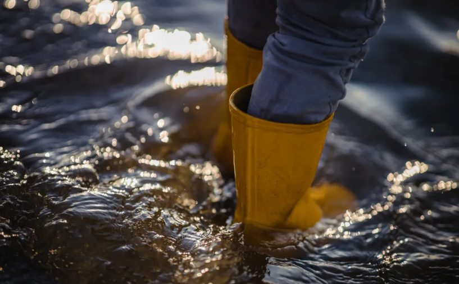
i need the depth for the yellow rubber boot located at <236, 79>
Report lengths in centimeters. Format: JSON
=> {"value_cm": 83.3}
